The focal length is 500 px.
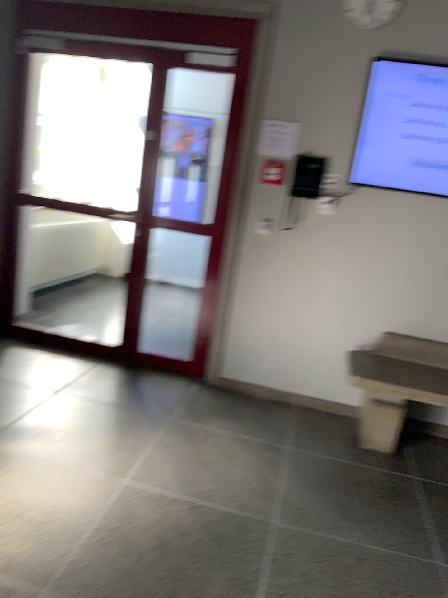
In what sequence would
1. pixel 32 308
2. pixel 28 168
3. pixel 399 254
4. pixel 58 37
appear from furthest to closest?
pixel 32 308
pixel 28 168
pixel 58 37
pixel 399 254

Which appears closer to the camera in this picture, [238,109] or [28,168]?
[238,109]

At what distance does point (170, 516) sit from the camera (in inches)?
83.1

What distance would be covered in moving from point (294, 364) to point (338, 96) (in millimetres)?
1727

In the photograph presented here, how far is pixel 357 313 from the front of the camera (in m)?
3.25

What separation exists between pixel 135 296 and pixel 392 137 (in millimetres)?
1988

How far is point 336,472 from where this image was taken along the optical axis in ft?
8.74

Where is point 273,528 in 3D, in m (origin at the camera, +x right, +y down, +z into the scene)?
(0.20, 0.98, 2.14)

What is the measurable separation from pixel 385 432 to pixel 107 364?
195cm

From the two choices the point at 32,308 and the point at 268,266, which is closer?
the point at 268,266

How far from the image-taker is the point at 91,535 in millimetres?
1935

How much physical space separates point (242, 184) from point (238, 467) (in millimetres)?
1744

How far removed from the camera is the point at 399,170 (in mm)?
2982

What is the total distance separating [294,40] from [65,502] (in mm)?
2800

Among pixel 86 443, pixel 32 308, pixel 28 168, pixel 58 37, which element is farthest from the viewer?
pixel 32 308

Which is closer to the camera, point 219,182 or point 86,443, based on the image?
point 86,443

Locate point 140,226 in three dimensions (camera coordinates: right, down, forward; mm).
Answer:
(-588, -488, 3469)

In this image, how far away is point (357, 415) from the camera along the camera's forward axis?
128 inches

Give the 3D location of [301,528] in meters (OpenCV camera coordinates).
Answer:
(0.33, 0.99, 2.16)

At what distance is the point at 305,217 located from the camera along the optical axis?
10.5 ft

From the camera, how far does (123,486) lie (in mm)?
2262

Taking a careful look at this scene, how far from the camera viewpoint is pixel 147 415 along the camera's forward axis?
2.95 m

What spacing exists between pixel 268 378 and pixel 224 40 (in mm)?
2216
